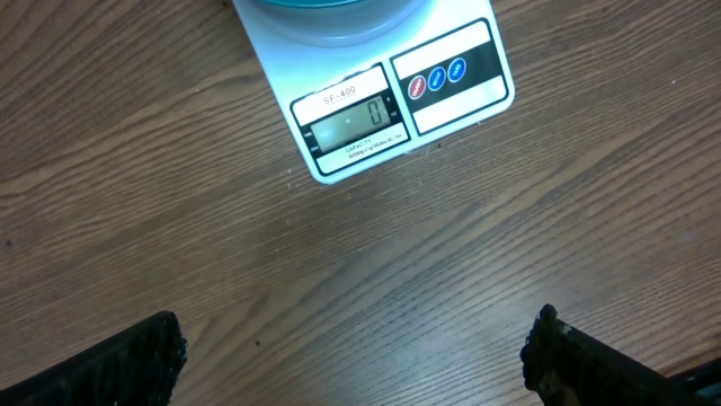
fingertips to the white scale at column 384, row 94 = 185 millimeters
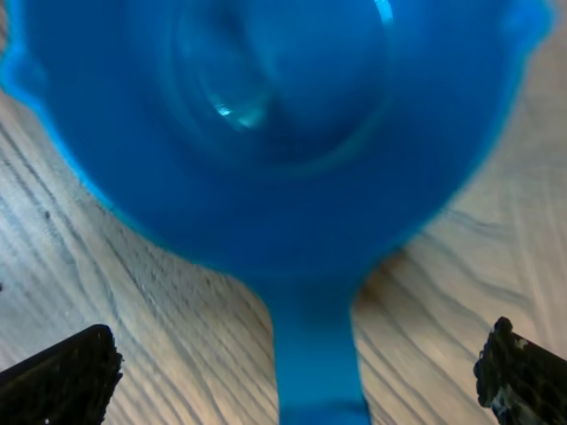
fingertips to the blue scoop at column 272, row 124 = 66 millimeters
